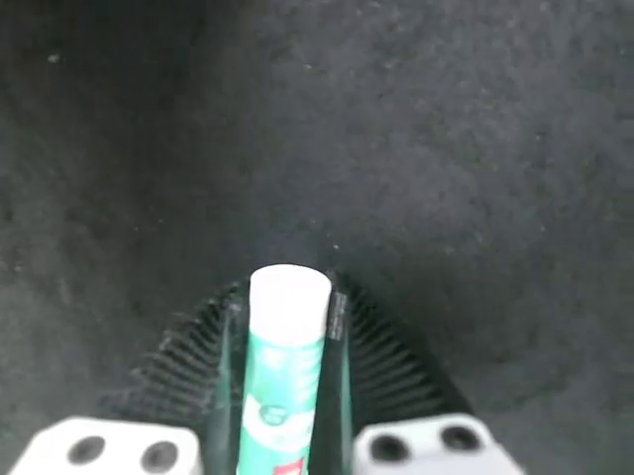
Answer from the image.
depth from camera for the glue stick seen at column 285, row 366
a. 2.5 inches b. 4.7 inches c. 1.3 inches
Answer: b. 4.7 inches
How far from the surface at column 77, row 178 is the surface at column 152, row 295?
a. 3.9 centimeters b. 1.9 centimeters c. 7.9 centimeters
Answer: a. 3.9 centimeters
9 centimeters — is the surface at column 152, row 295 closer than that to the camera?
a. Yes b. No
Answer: b. No
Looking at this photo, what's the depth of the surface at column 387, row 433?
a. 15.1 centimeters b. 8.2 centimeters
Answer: b. 8.2 centimeters
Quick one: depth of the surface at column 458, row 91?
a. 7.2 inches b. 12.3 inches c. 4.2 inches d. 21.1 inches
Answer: c. 4.2 inches
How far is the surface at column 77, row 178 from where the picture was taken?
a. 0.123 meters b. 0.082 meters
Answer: a. 0.123 meters
